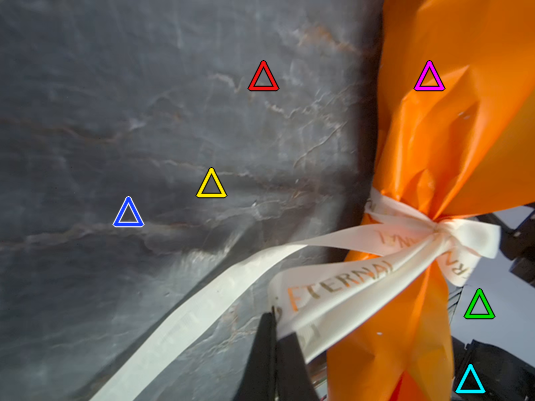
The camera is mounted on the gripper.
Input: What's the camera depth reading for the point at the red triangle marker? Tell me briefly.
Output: Estimated at 0.115 meters.
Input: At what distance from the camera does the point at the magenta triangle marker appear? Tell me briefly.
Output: Its depth is about 0.120 meters.
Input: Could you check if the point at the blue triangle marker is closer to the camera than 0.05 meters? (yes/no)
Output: no
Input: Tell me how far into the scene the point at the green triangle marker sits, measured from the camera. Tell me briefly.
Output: About 0.604 meters from the camera.
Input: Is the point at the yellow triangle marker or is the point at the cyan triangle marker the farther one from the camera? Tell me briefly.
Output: It would be the point at the cyan triangle marker.
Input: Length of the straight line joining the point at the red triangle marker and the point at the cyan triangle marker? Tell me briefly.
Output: Straight line: 0.501 meters.
